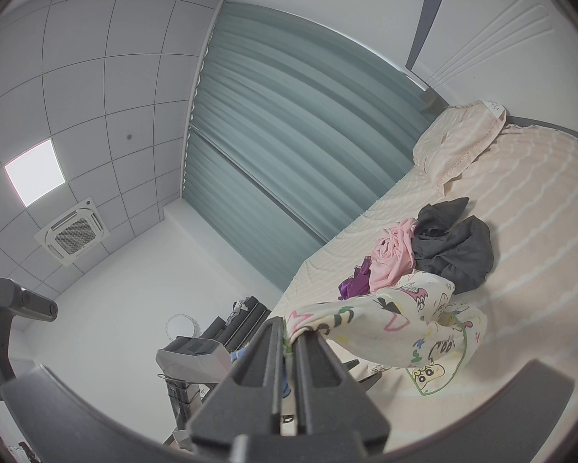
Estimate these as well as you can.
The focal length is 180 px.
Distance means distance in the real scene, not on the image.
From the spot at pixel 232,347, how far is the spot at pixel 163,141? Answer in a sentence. I get 315 centimeters.
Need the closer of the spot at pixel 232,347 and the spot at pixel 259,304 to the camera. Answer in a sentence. The spot at pixel 232,347 sits closer.
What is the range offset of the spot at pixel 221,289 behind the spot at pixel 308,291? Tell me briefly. 193 centimeters, approximately.
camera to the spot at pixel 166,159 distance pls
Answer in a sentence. It's about 229 centimeters away.
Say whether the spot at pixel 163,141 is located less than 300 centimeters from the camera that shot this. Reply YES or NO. YES.
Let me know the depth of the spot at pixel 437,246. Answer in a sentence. Its depth is about 34 centimeters.
